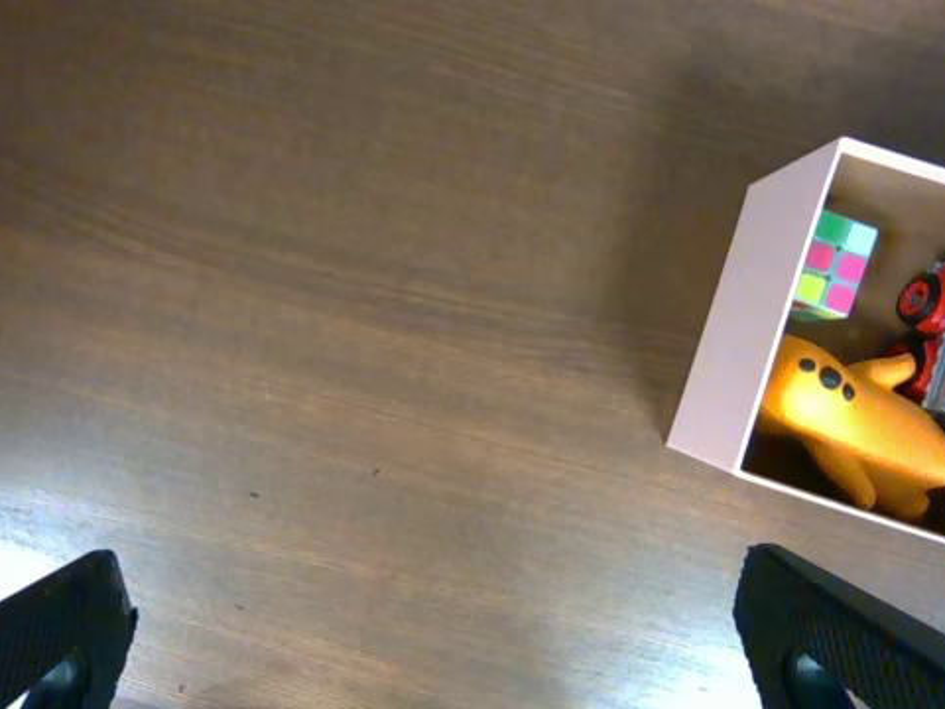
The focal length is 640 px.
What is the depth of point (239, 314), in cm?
43.6
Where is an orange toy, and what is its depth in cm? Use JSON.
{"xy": [875, 440], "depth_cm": 36.4}
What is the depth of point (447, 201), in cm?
43.6
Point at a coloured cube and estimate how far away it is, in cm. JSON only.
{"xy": [843, 239], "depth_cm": 37.5}
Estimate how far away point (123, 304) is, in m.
0.437
